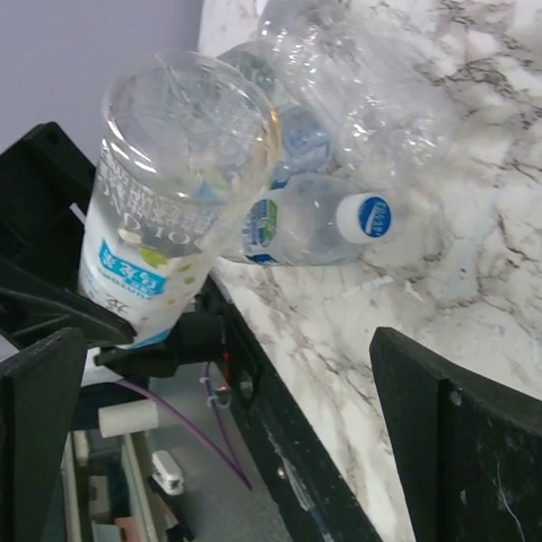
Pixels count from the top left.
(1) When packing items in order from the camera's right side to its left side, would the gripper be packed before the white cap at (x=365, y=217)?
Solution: no
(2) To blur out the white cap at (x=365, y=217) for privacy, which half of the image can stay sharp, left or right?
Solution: left
